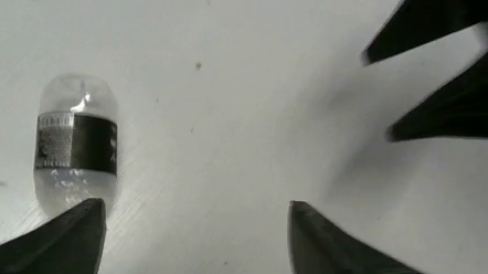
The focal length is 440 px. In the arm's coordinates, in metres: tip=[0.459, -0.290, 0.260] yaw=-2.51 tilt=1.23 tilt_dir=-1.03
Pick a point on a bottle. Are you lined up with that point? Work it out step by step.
Bottle: pixel (77, 151)
Going straight down, the gripper lands at: (141, 269)
Offset right in the image ≈ -0.056 m
Offset up in the image ≈ 0.078 m
Image right, in the arm's axes = (cos(yaw), sin(yaw)) = (cos(-2.51), sin(-2.51)) = (-0.807, -0.590)
Image up, in the arm's axes = (-sin(yaw), cos(yaw)) = (0.590, -0.807)
Move = offset right * image right + offset up * image up = -0.056 * (-0.807, -0.590) + 0.078 * (0.590, -0.807) = (0.091, -0.030) m
Target = tip + move = (0.459, -0.290) + (0.091, -0.030) = (0.550, -0.320) m
Distance to move = sqrt(0.091^2 + (-0.030)^2) = 0.096 m
Lined up (within 0.02 m)? 0.096 >= 0.02, so no
